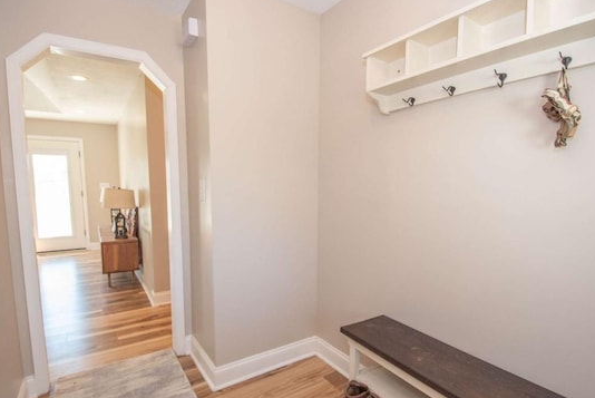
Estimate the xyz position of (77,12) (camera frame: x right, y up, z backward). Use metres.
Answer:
(-1.40, 1.18, -2.00)

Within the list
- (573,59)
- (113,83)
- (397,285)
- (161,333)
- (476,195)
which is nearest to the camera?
(573,59)

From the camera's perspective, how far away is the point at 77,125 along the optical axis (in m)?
6.32

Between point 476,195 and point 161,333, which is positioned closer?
point 476,195

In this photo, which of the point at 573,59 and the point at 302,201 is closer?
the point at 573,59

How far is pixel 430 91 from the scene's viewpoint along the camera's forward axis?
5.17 feet

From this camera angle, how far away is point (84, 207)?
21.1 ft

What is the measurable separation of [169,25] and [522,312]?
2748mm

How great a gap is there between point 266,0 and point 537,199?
193 cm

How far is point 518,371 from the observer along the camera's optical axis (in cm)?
127

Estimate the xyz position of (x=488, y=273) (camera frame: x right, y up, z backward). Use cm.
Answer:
(85, -33, -136)

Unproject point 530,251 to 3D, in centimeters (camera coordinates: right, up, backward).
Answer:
(93, -21, -123)

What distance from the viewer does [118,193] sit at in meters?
4.13

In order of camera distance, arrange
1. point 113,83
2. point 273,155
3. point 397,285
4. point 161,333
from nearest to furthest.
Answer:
1. point 397,285
2. point 273,155
3. point 161,333
4. point 113,83

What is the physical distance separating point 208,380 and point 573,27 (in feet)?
8.35

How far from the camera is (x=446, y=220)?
1.53 m

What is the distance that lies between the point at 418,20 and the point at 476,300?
1419 mm

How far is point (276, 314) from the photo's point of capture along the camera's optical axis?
2.22 m

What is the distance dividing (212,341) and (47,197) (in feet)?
19.8

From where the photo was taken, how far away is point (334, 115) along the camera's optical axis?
2190 millimetres

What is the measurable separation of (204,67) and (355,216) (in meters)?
1.35

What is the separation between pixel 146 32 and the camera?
222 cm

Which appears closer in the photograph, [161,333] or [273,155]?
[273,155]
